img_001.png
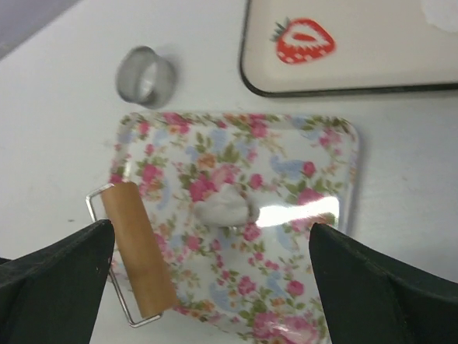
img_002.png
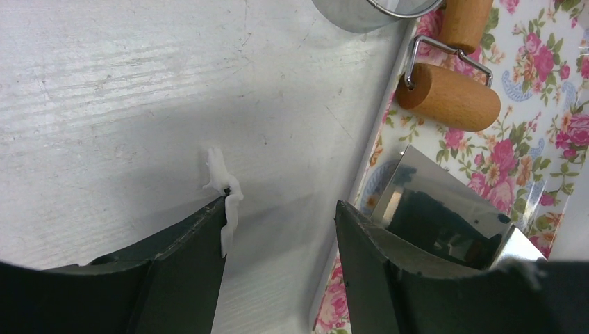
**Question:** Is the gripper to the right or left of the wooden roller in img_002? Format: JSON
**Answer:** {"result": "left"}

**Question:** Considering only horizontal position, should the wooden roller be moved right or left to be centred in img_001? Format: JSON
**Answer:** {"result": "right"}

